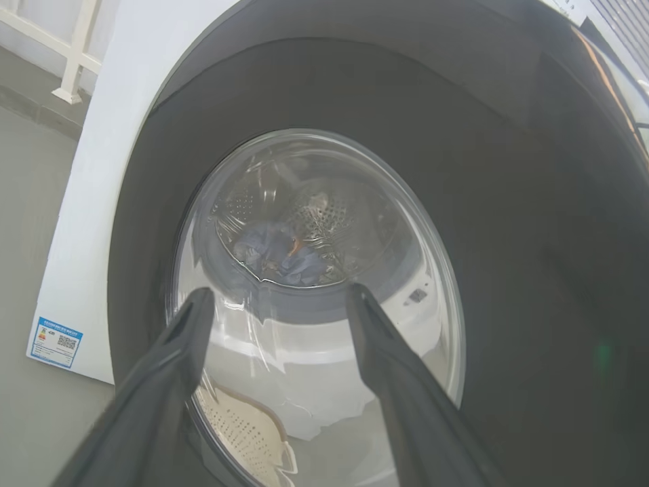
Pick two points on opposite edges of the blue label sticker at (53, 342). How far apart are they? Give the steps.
Actual size ≈ 6.6 cm
Opposite edges: (34, 336), (77, 351)
Apparent size = √((77 − 34)² + (351 − 336)²) = 46 px
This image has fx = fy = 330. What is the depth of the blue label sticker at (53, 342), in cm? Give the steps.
Depth = focal length × actual size / apparent size = 330 × 6.6 / 46 = 47.3 cm
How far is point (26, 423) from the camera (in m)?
0.472
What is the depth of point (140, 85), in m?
0.316
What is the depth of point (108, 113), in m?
0.330
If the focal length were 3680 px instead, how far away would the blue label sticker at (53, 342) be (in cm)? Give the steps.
Depth = focal length × actual size / apparent size = 3680 × 6.6 / 46 = 528.0 cm
